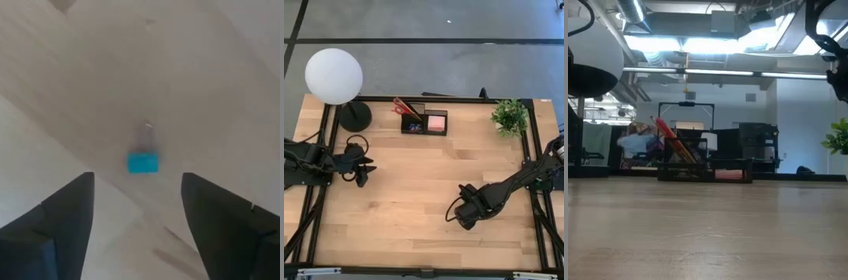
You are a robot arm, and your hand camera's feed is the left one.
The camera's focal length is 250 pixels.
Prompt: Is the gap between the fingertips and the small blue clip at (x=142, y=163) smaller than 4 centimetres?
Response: Yes

